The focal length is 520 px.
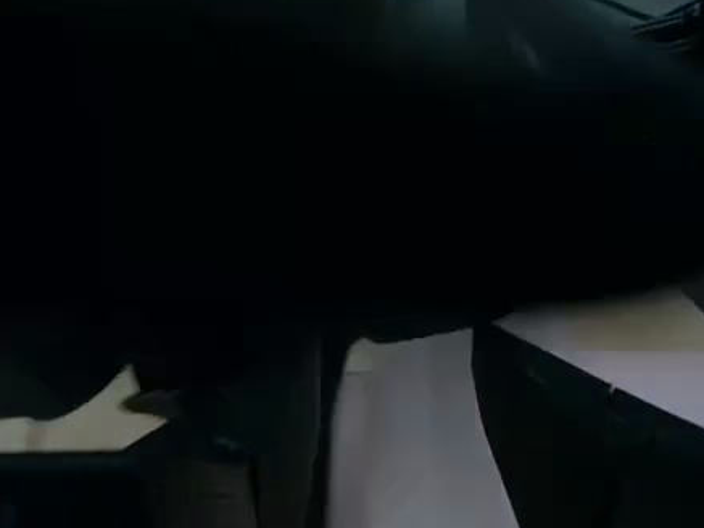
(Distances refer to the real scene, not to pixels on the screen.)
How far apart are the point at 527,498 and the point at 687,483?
0.037 metres

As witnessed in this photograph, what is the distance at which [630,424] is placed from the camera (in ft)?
0.210

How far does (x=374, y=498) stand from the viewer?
20.8cm

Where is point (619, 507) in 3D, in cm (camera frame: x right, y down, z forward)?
(3.0, 2.7, 5.8)

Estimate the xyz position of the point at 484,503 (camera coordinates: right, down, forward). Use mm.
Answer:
(51, 92, 201)

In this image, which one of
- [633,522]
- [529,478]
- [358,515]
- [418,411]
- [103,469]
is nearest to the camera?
[103,469]

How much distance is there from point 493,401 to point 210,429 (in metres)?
0.052

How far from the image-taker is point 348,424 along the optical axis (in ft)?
0.767

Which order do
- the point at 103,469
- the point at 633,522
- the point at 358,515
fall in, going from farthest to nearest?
the point at 358,515, the point at 633,522, the point at 103,469

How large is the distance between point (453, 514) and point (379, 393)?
0.062 meters

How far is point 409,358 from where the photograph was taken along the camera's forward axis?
0.257m

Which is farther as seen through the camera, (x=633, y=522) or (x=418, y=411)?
(x=418, y=411)

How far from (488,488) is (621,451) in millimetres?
164

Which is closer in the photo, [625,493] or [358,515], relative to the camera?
[625,493]

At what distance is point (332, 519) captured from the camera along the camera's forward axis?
205mm

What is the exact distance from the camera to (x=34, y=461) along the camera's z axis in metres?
0.035

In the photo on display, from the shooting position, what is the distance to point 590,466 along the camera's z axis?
0.063m

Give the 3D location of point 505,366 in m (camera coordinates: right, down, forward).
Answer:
(0.026, 0.017, 0.088)

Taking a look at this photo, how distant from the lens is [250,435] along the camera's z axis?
64 mm

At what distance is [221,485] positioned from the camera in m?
0.050

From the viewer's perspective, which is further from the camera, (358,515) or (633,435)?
(358,515)

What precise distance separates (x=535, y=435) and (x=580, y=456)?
1.2cm
